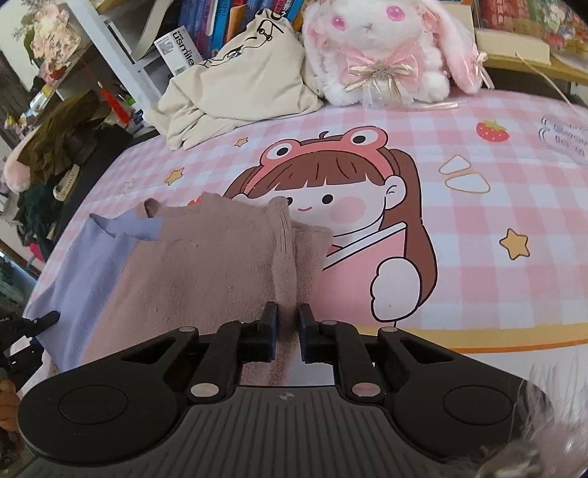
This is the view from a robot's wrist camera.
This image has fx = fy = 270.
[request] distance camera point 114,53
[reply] around 346mm
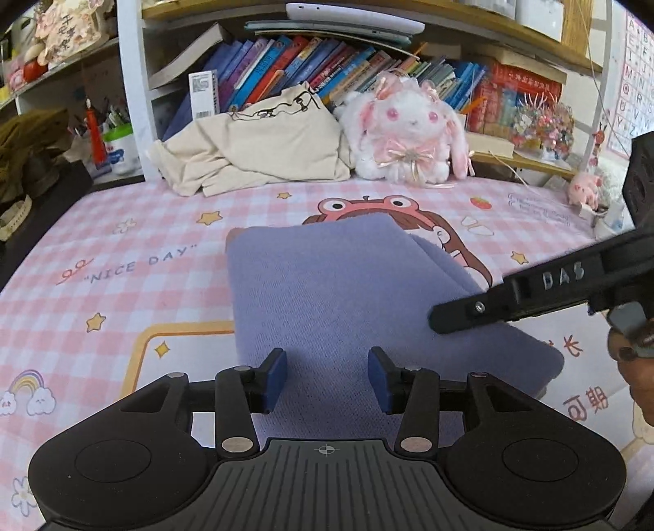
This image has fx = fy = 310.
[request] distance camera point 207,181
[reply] around 424mm
